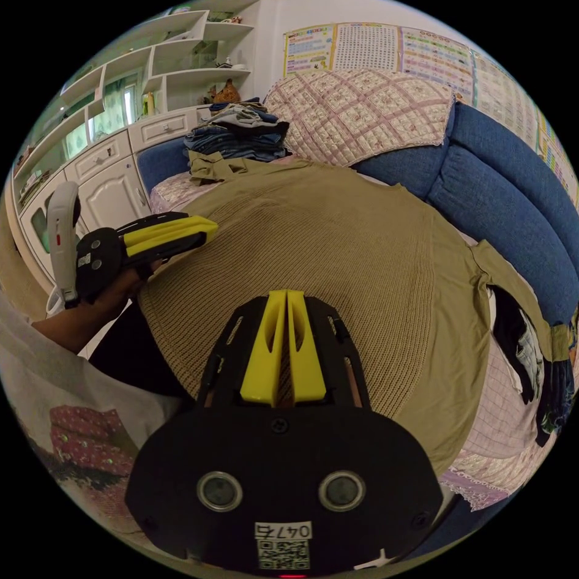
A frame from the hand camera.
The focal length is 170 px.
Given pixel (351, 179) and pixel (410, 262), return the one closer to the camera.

Pixel (410, 262)

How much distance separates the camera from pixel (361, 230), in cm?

56.4 cm

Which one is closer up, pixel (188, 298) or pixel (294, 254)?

Pixel (188, 298)

